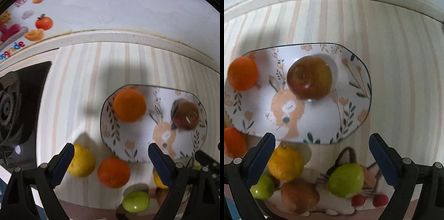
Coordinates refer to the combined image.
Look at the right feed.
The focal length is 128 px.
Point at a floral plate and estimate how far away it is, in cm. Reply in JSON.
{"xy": [314, 116], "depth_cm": 20.3}
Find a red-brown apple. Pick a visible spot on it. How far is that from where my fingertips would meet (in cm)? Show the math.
Where the fingertips would meet: at (322, 134), depth ≈ 12.9 cm
Red-brown apple: at (310, 77), depth ≈ 15.5 cm
Forward = object depth − fingertip depth = 15.5 − 12.9 = 2.6 cm
Right of the fingertips ≈ -1.4 cm
Down from the fingertips ≈ -6.3 cm
Total distance = √(forward² + right² + down²) = √(2.6² + (-1.4)² + (-6.3)²) = 7.0 cm
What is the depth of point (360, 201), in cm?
16.9
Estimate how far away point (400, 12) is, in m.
0.211
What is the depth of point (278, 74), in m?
0.219
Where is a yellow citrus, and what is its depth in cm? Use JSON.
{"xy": [285, 162], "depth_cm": 16.1}
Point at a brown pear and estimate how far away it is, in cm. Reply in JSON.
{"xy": [300, 196], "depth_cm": 14.8}
